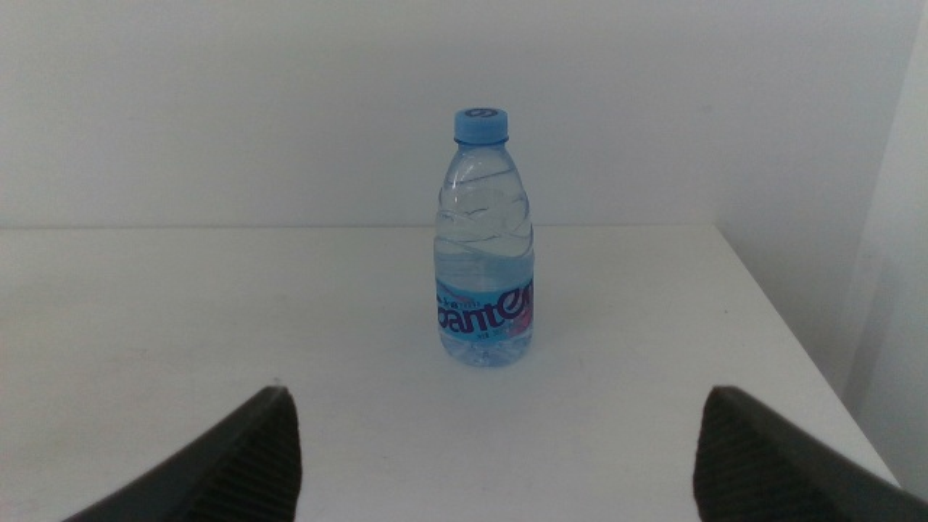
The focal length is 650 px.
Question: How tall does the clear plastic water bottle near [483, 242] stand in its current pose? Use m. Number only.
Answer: 0.165

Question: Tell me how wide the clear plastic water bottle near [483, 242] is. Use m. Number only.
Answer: 0.063

